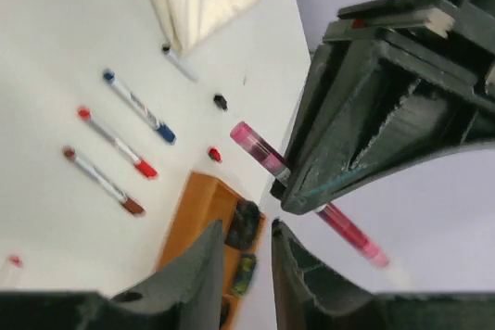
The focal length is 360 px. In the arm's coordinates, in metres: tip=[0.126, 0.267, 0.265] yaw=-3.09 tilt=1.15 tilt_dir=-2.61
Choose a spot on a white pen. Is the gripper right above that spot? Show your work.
White pen: at (83, 112)
Going straight down, the gripper lands: left of the image
Offset right in the image ≈ 0.131 m
Offset up in the image ≈ -0.015 m
Image right, in the arm's axes = (cos(yaw), sin(yaw)) = (cos(-3.09), sin(-3.09)) = (-0.999, -0.052)
Image up, in the arm's axes = (-sin(yaw), cos(yaw)) = (0.052, -0.999)
Move = offset right × image right + offset up × image up = 0.131 × (-0.999, -0.052) + (-0.015) × (0.052, -0.999) = (-0.132, 0.008) m
New position = tip + move = (0.126, 0.267) + (-0.132, 0.008) = (-0.006, 0.275) m
Length of the move = √((-0.132)² + 0.008²) = 0.132 m
Lined up (within 0.02 m)? 0.132 ≥ 0.02, so no
